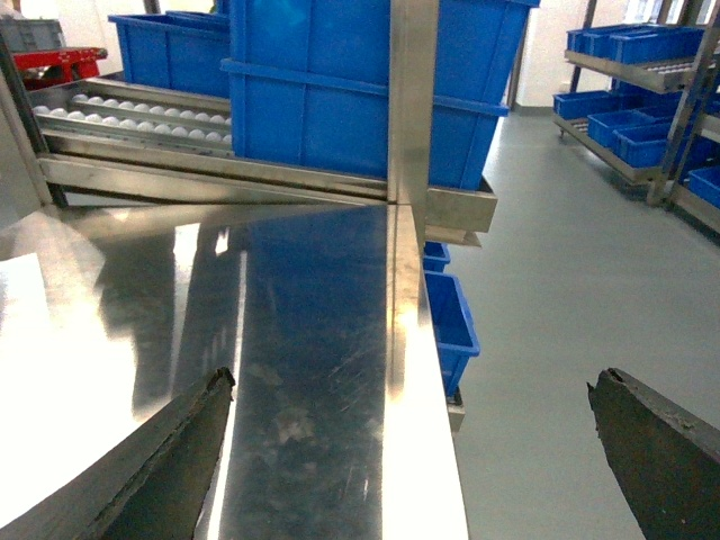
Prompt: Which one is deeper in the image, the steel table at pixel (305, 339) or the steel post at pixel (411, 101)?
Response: the steel post

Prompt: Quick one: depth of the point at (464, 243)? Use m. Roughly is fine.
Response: roughly 0.85m

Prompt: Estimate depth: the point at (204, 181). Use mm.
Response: roughly 744mm

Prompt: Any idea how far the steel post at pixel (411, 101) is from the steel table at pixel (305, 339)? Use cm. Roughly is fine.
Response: roughly 40cm

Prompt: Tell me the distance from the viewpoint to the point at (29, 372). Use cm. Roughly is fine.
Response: roughly 39cm

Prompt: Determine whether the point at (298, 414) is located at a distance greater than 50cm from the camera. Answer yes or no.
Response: no

